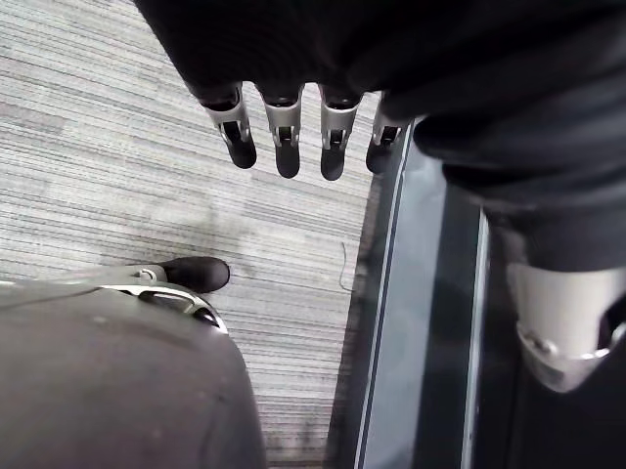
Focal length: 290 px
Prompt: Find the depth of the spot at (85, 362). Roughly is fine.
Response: The camera is separated from the spot at (85, 362) by 0.10 metres.

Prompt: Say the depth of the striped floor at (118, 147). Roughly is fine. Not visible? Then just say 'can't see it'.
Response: From the viewpoint of this photo, the striped floor at (118, 147) is 0.51 metres away.

